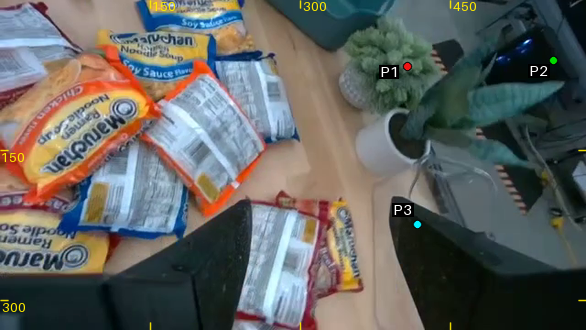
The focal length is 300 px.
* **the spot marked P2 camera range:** 76.9 inches
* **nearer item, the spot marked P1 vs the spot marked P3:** the spot marked P3
